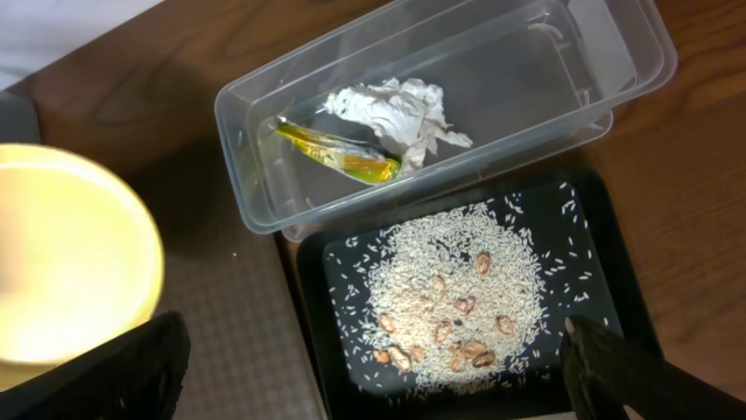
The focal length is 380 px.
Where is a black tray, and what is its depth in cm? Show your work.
Position in the image: (356, 400)
Endpoints: (311, 355), (631, 270)
Size in the image = sqrt((631 - 311)^2 + (355 - 270)^2) = 331 px
True size ≈ 29.6 cm
Depth = focal length * true size / size in the image = 380 * 29.6 / 331 = 34.0 cm
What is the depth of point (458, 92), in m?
0.37
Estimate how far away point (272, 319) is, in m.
0.40
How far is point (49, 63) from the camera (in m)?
0.51
